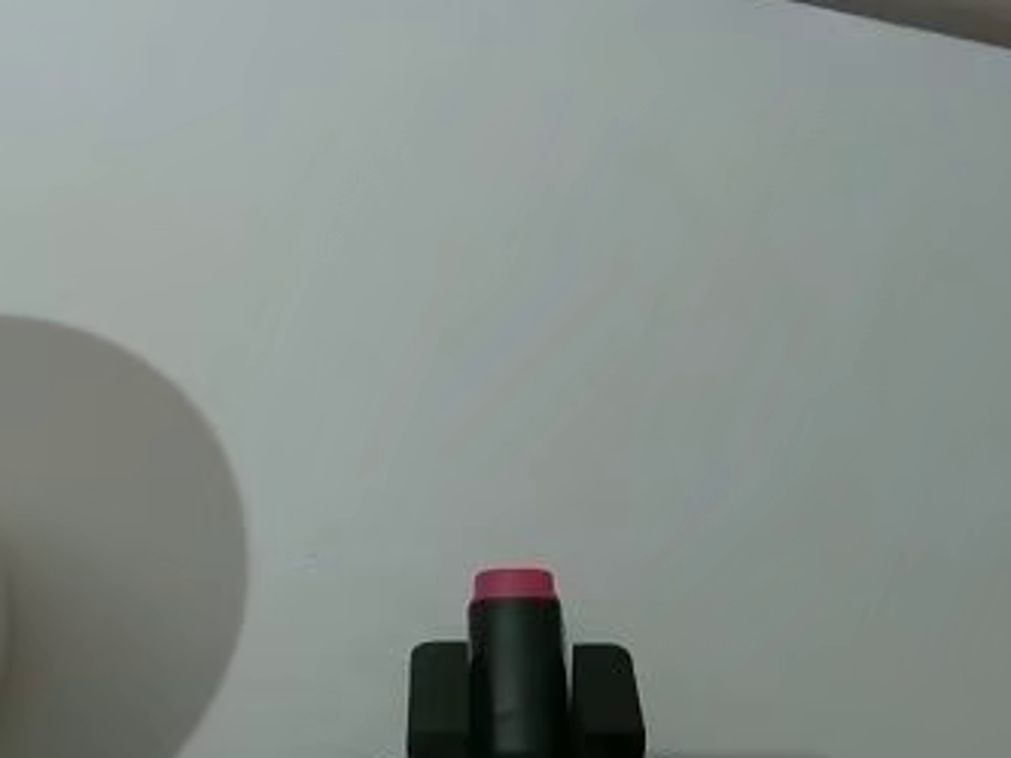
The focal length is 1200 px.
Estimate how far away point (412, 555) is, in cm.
18.0
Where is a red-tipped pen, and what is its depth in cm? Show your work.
Location: (513, 613)
Opposite edges: (473, 750), (568, 747)
Size in pixels = √((568 - 473)² + (750 - 747)²) = 95 px
True size ≈ 1.2 cm
Distance from the camera = focal length · true size / size in pixels = 1200 · 1.2 / 95 = 15.2 cm
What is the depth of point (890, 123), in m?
0.225
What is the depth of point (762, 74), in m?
0.229
